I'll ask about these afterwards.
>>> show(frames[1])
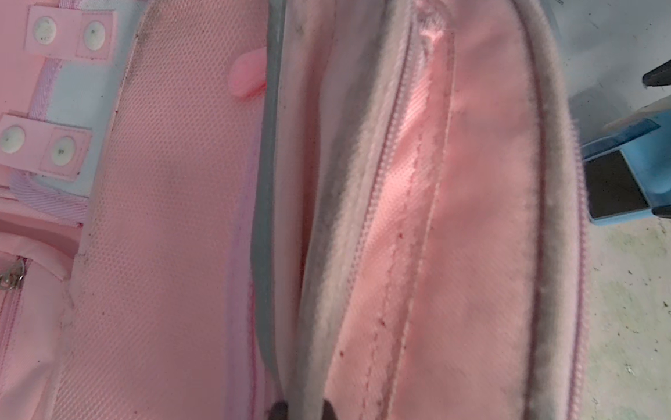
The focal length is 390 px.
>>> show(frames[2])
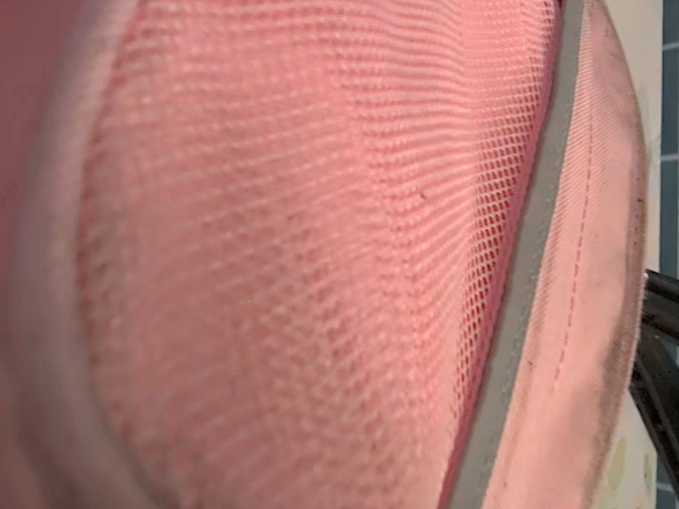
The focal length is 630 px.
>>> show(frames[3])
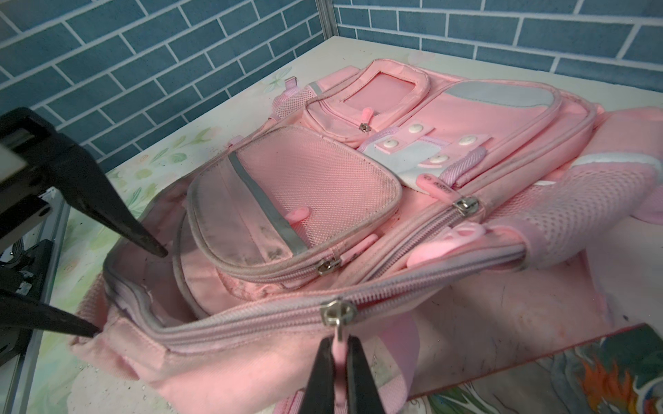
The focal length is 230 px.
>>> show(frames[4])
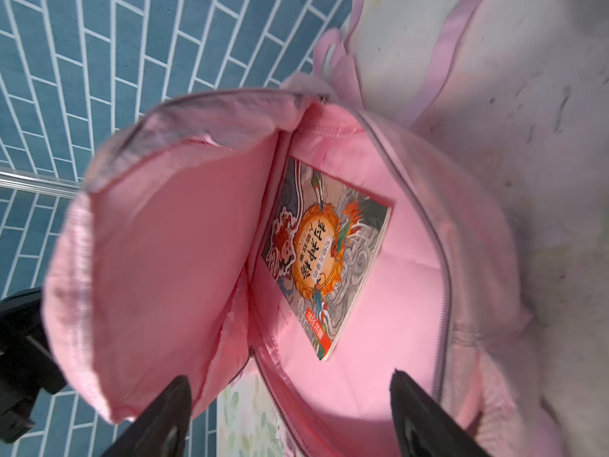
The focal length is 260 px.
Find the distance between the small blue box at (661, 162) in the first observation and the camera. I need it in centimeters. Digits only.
25.1
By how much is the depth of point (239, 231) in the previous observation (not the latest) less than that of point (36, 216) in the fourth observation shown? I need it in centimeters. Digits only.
42.4
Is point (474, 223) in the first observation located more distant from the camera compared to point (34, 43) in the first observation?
No
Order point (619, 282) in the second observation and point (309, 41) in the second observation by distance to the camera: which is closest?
point (309, 41) in the second observation
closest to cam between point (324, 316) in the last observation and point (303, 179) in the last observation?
point (324, 316) in the last observation
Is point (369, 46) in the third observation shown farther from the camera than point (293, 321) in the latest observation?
Yes
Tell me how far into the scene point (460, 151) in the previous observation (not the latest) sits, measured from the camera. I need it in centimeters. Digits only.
19.5
